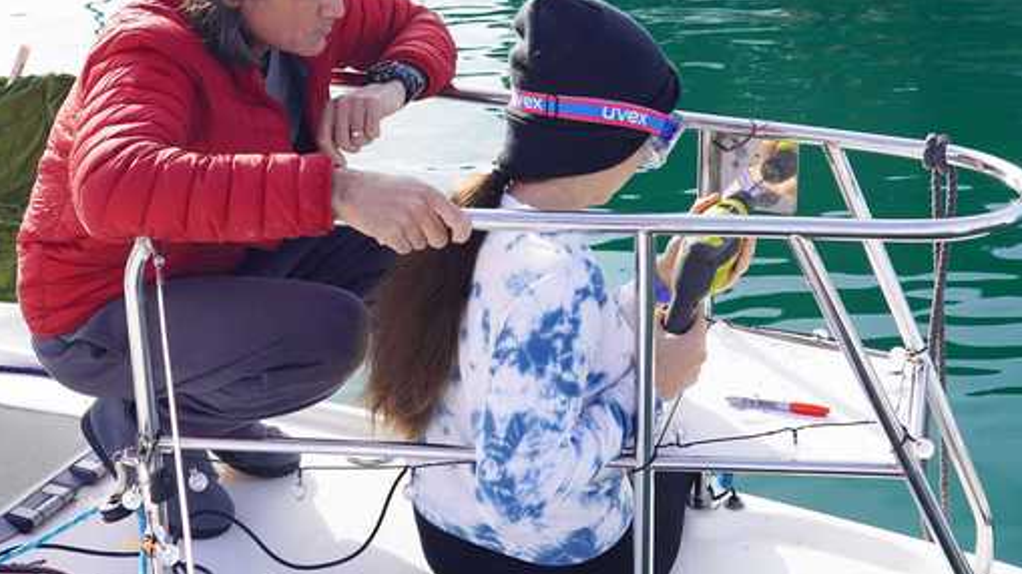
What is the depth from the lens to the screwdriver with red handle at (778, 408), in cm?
368.2
